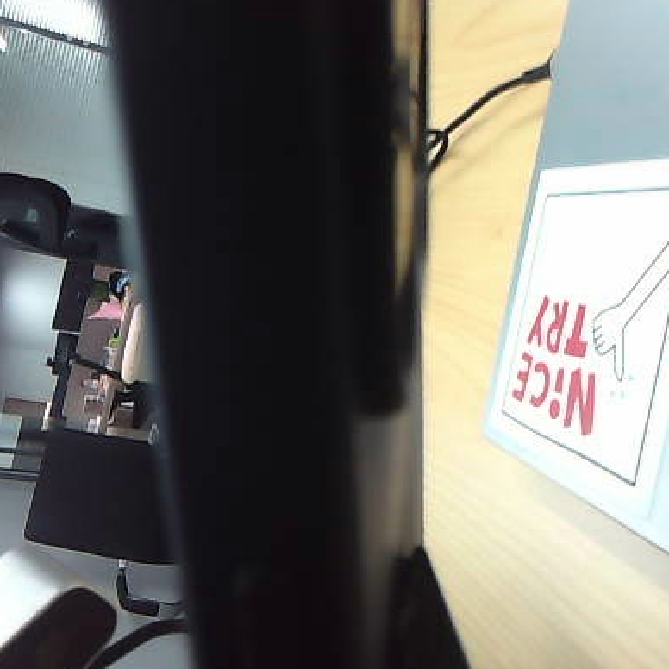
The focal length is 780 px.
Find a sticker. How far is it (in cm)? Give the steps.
Position in the image: (618, 230)
Endpoints: (564, 483), (630, 162)
Size in pixels = sqrt((630 - 564)^2 + (483 - 162)^2) = 328 px
Real size: about 9.4 cm
Depth = focal length * real size / size in pixels = 780 * 9.4 / 328 = 22.4 cm
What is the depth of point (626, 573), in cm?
22.3
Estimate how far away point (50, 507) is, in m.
3.088
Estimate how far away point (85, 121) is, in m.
4.629
